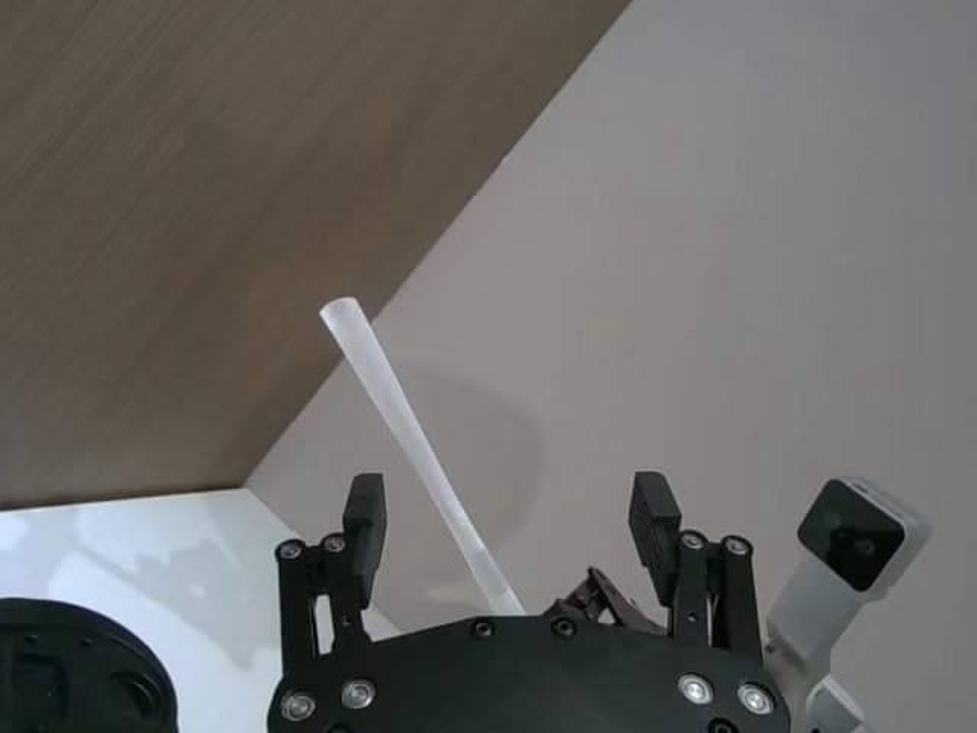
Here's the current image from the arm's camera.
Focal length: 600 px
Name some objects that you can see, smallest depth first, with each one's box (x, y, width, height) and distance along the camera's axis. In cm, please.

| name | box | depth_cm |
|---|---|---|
| black round device | [0, 599, 177, 134] | 18.7 |
| white camera | [766, 478, 165, 202] | 27.4 |

